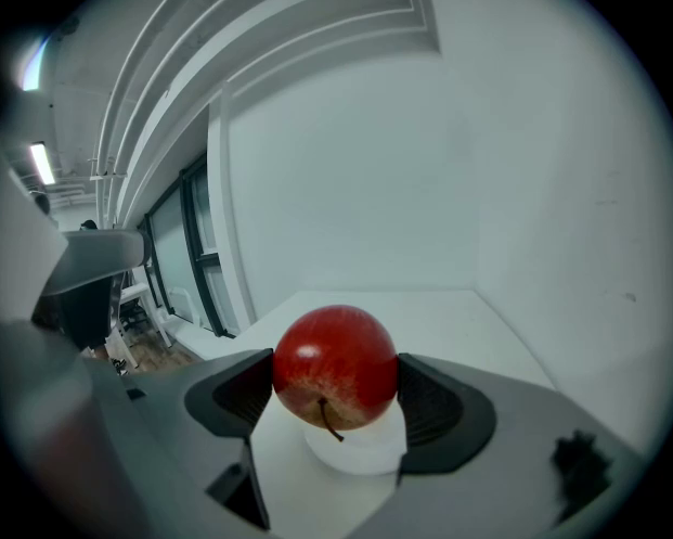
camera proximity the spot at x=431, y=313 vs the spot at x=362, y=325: The spot at x=362, y=325
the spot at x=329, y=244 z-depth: 54 cm
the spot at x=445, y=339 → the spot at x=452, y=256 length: 28 cm
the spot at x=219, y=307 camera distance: 133 cm
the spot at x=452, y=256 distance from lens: 43 cm
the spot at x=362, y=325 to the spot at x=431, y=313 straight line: 36 cm
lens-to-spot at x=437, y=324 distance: 31 cm
